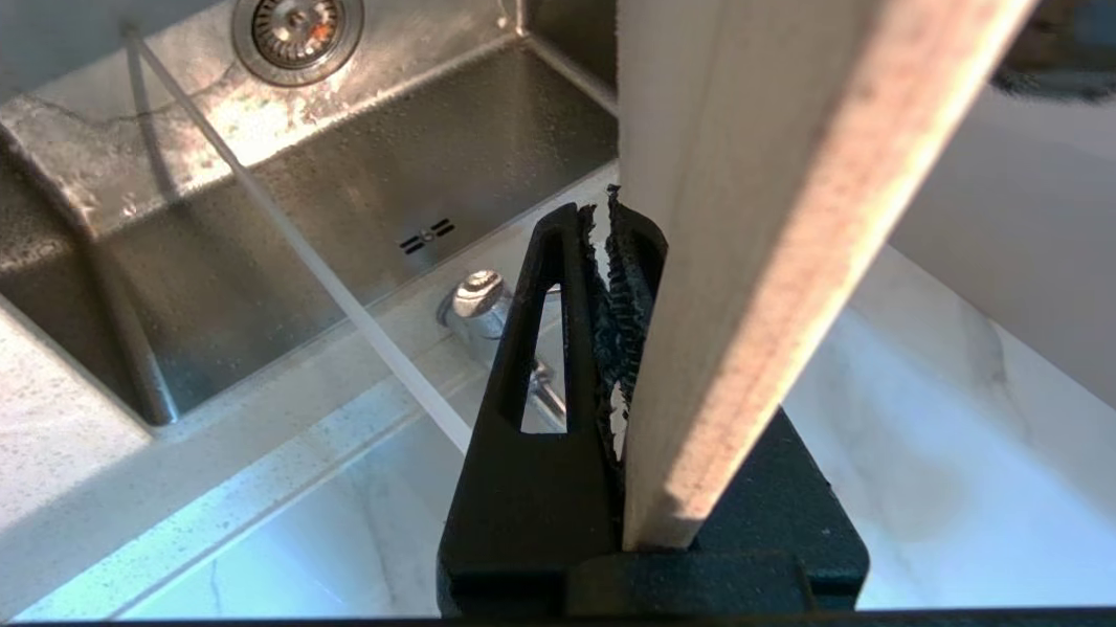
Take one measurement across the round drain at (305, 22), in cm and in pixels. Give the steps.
Physical span ~ 11.3 cm
Edge pixels: (232, 22), (361, 22)
Span in the image = 361 - 232 = 129 px
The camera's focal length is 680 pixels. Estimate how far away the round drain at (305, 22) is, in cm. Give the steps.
Distance = focal length * physical span / span in the image = 680 * 11.3 / 129 = 59.6 cm
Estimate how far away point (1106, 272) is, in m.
0.557
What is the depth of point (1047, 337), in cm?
63.2
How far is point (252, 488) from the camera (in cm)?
55.7
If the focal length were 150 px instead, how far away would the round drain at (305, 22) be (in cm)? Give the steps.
Distance = focal length * physical span / span in the image = 150 * 11.3 / 129 = 13.1 cm
